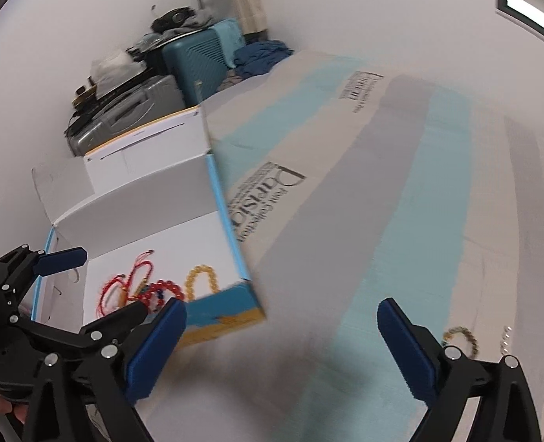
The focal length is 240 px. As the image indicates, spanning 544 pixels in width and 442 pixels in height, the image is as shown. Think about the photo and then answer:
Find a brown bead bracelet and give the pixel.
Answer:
[460, 334]

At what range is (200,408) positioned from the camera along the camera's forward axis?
0.226 m

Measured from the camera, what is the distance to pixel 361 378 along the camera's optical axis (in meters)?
0.232

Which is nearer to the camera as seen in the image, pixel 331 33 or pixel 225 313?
pixel 225 313

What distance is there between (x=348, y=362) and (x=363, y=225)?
0.216 metres

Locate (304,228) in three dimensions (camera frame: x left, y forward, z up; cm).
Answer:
(-5.2, 38.7, -1.2)

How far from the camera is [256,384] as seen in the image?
0.802 ft

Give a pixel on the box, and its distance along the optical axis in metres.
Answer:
[152, 207], 0.381 metres

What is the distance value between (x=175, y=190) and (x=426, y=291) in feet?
1.387

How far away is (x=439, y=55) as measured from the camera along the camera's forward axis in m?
0.567

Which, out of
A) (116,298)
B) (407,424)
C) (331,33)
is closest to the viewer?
(407,424)

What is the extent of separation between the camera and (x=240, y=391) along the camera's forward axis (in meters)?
0.240

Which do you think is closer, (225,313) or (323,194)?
(225,313)

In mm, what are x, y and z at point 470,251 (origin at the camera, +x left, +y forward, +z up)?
(-343, 313, -48)

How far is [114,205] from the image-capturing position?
0.348 meters

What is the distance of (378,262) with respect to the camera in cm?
33.1

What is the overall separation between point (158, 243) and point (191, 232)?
67 mm

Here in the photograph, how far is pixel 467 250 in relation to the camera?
1.033 feet

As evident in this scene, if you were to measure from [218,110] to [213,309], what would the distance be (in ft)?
2.172
